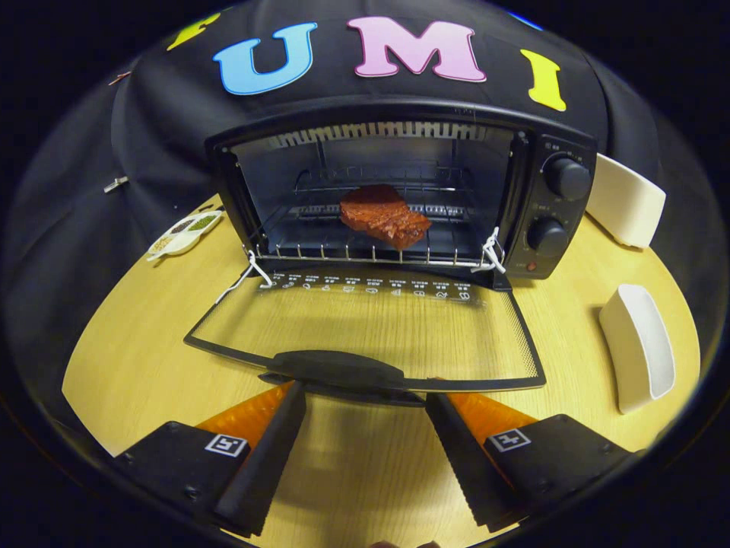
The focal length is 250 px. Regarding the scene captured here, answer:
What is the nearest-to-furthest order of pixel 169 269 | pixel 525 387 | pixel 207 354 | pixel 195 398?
pixel 525 387, pixel 195 398, pixel 207 354, pixel 169 269

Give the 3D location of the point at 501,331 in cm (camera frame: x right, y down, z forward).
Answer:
(12.2, 5.7, 19.2)

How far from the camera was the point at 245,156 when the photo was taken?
182mm

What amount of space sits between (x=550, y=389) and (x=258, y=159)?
35.0cm

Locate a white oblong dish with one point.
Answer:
(639, 346)

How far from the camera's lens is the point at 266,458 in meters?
0.06

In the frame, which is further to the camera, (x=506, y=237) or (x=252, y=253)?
(x=252, y=253)

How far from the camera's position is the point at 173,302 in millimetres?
267

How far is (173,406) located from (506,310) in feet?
1.11

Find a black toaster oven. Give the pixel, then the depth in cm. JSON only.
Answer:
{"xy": [552, 205], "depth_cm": 15.6}

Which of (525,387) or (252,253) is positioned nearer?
(525,387)

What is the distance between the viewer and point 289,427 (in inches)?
3.90

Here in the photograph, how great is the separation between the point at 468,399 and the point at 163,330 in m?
0.33

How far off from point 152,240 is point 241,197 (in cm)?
83.1

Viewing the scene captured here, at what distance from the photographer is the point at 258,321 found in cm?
22.7

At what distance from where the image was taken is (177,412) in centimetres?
14.3

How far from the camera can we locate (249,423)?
0.277 feet

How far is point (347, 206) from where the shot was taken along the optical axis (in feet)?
0.63

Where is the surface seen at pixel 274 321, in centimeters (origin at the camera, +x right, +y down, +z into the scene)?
(-8.7, 5.2, 22.7)
